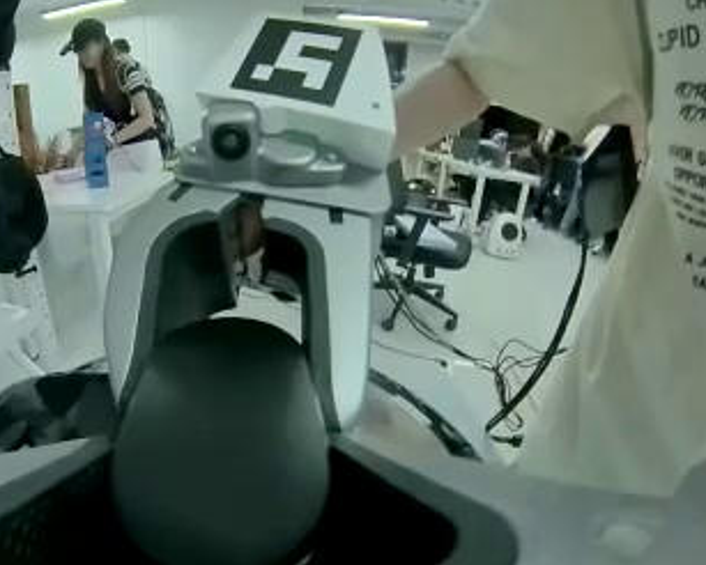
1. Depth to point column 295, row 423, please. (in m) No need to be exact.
0.10 m.
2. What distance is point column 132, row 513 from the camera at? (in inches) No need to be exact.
3 in.
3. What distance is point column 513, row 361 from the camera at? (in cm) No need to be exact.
196 cm.
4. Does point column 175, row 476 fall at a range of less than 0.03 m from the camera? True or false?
False.
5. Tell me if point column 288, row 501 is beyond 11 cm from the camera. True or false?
False.
